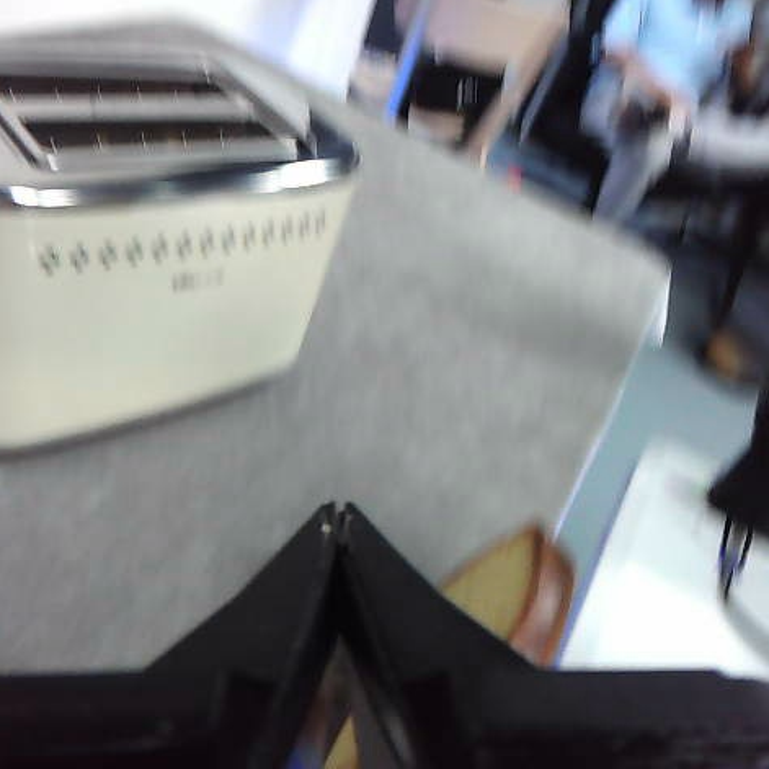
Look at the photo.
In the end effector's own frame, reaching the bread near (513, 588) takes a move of 0.07 meters right, 0.11 meters down and 0.14 meters forward.
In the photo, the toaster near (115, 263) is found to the left of the gripper.
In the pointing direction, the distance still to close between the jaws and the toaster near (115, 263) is 0.24 meters.
